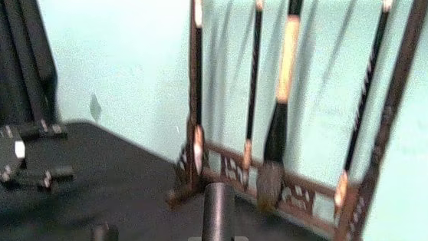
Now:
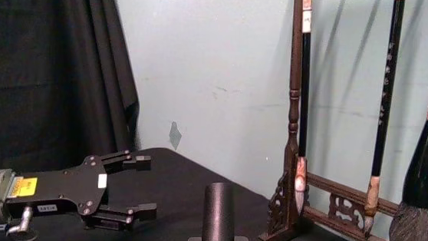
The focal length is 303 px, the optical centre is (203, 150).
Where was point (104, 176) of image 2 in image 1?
[21, 144]
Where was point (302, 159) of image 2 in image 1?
[199, 129]
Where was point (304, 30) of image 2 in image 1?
[197, 24]
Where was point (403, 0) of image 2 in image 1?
[260, 13]
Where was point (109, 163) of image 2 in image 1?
[26, 133]
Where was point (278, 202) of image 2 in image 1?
[182, 165]
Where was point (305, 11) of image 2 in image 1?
[197, 7]
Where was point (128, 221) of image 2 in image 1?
[47, 185]
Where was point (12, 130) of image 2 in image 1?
out of view
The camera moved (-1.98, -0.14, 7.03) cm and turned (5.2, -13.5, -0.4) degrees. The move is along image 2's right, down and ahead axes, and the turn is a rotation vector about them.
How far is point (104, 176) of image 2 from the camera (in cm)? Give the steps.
Same point in image 1: (21, 144)
Lens distortion: small
Without the rotation = (21, 144) rotated by (-5.2, 13.5, 0.4) degrees = (107, 170)
Shift in y = 170 - 176 = -6 px, too small to triangulate
Depth ≈ 32.7 cm
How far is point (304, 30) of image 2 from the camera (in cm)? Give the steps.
Same point in image 1: (197, 24)
Lens distortion: small
Without the rotation = (197, 24) rotated by (-5.2, 13.5, 0.4) degrees = (269, 53)
Shift in x = 269 - 304 = -35 px
Pixels from centre = 269 - 203 = 66 px
Depth = (focal length × move right - pixels from centre × move ahead) / shift = (303 × (-1.98) - 66 × 7.03) / (-35) = (-599.94 - 463.98) / (-35) = -1063.92 / (-35) = 30.4 cm
